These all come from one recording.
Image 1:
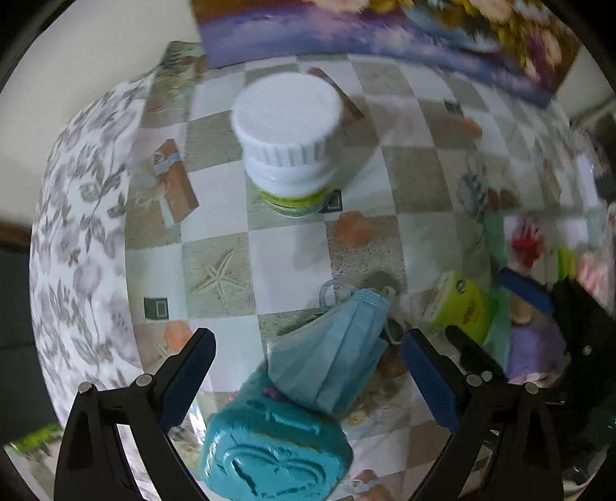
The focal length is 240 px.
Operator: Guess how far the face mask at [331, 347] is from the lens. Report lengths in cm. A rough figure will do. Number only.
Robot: 14
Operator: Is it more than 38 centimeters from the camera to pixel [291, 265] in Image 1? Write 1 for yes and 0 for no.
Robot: 0
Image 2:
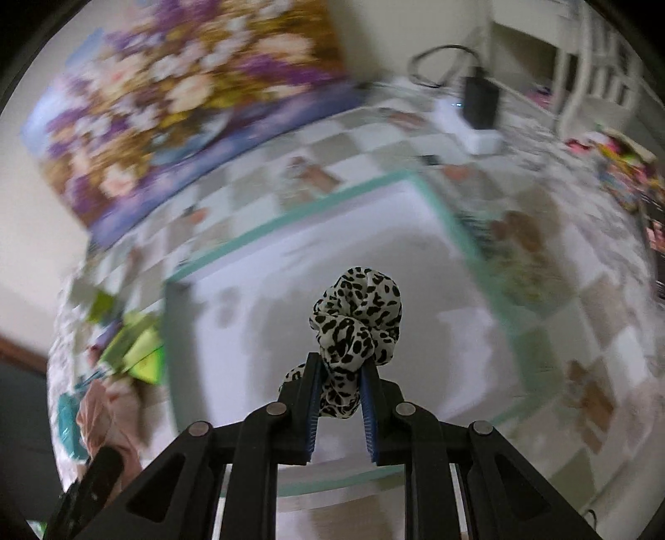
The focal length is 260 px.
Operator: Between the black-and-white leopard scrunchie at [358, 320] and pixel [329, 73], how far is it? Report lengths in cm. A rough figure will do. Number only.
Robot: 40
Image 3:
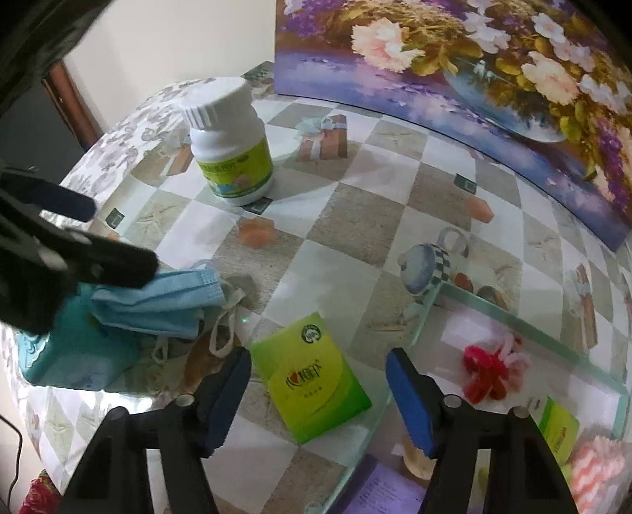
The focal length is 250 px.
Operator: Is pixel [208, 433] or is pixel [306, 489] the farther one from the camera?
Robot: pixel [306, 489]
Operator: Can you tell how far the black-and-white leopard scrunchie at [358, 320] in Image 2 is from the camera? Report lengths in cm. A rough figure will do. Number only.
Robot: 12
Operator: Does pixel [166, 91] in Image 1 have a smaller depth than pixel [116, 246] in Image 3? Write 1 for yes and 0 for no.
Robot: 0
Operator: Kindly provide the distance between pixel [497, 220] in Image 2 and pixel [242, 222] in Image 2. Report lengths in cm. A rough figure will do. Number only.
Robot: 29
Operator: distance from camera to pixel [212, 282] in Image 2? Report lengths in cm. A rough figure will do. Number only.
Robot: 26
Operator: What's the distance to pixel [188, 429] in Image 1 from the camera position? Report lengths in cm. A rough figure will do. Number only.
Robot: 17
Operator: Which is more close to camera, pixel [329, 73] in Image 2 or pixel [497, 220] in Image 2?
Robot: pixel [497, 220] in Image 2
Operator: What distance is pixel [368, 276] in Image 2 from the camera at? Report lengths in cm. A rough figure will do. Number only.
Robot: 13
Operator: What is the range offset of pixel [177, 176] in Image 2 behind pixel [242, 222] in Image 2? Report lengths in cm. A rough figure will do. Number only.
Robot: 6
